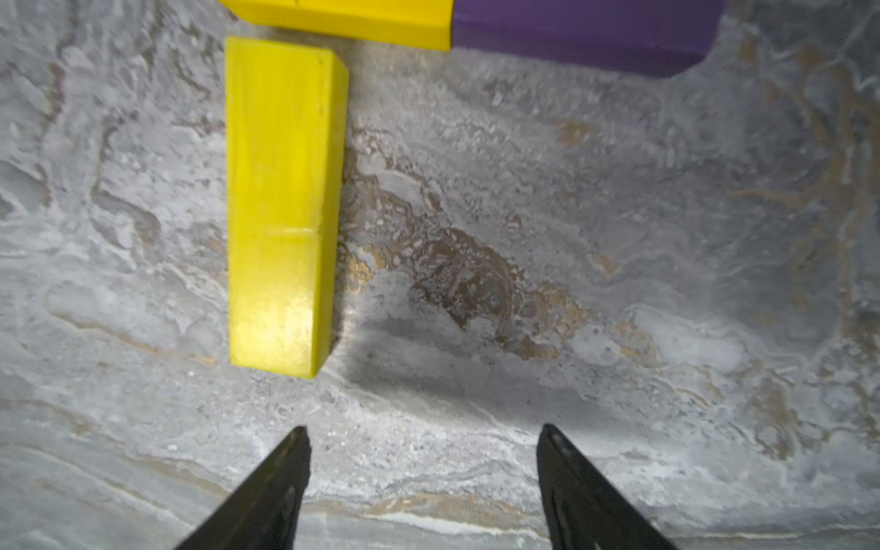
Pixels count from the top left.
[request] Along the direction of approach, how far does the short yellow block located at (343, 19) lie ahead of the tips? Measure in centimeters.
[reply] approximately 3.5 centimeters
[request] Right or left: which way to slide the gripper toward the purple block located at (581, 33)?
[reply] right
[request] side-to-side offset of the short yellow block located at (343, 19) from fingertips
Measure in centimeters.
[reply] left by 2.2 centimeters
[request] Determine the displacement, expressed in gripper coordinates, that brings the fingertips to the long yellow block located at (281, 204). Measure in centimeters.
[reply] left by 4.2 centimeters, up by 6.4 centimeters, forward by 2.4 centimeters
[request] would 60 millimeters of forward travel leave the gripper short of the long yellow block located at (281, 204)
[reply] no
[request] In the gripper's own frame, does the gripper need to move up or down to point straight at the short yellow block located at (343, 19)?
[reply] up
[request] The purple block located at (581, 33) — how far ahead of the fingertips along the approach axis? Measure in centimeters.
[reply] approximately 2.7 centimeters
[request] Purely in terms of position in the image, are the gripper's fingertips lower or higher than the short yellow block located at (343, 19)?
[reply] lower
